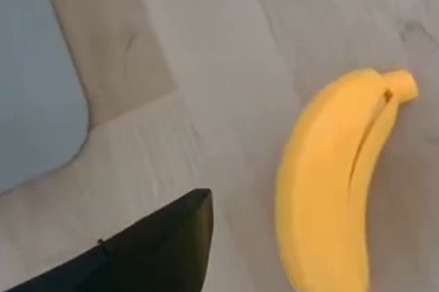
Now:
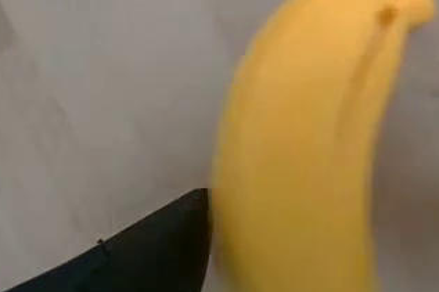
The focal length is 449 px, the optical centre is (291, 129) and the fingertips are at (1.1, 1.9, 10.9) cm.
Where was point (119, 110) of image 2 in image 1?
[231, 135]
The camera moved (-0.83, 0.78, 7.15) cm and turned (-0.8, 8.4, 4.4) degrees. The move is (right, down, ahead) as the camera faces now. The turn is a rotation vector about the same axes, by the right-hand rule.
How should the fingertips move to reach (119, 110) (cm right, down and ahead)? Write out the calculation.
In image 1: (231, 135)
Lens distortion: small
Without the rotation = (231, 135) rotated by (0.8, -8.4, -4.4) degrees = (163, 136)
Disparity in x = 163 - 119 = 44 px
Pixels from centre = 163 - 291 = -128 px
Depth = (focal length * move right - pixels from centre * move ahead) / disparity = (449 * (-0.83) - (-128) * 7.15) / 44 = (-372.67 - (-915.2)) / 44 = 542.53 / 44 = 12.3 cm
Right of the camera = (x - centre x) * depth / focal length = (119 - 291) * 12.3 / 449 = -4.7 cm
Down from the camera = (y - centre y) * depth / focal length = (110 - 129) * 12.3 / 449 = -0.5 cm
Offset = (right, down, depth) - fingertips = (-4.7, -0.5, 12.3) - (1.1, 1.9, 10.9) = (-5.8, -2.4, 1.4) cm
Between the fingers? no
